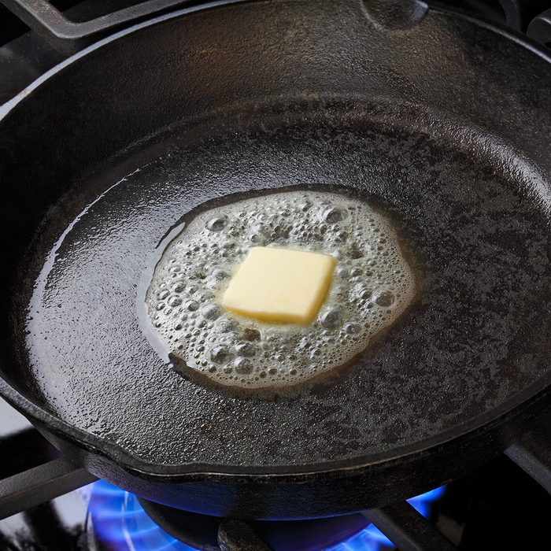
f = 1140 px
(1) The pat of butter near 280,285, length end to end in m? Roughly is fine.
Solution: 0.04 m
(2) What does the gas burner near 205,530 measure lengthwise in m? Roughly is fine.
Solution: 0.12 m
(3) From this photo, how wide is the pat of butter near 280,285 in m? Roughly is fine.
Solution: 0.03 m
